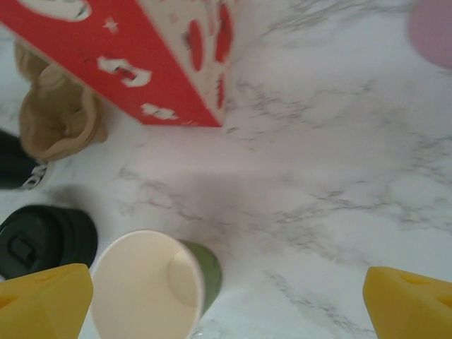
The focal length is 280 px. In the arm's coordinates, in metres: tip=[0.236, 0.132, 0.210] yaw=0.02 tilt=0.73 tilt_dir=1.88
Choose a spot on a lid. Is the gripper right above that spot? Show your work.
Lid: at (30, 234)
Where the gripper would land: (277, 258)
Offset right in the picture: about -0.244 m
Offset up in the picture: about 0.023 m
Picture right, in the arm's axes = (cos(yaw), sin(yaw)) = (cos(0.02), sin(0.02)) = (1.000, 0.020)
Picture up, in the arm's axes = (-sin(yaw), cos(yaw)) = (-0.020, 1.000)
Move = offset right * picture right + offset up * picture up = -0.244 * (1.000, 0.020) + 0.023 * (-0.020, 1.000) = (-0.244, 0.018) m
Target = tip + move = (0.236, 0.132) + (-0.244, 0.018) = (-0.008, 0.150) m
Length of the move = sqrt((-0.244)^2 + 0.018^2) = 0.245 m
Lined up (within 0.02 m)? 0.245 >= 0.02, so no
